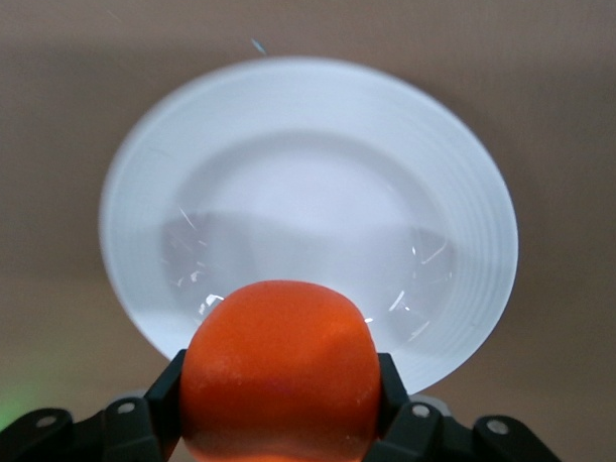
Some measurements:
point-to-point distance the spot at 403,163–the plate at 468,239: 5.3 centimetres
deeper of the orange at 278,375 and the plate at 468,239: The plate
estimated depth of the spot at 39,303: 28.1 centimetres
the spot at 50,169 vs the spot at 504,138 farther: The spot at 50,169
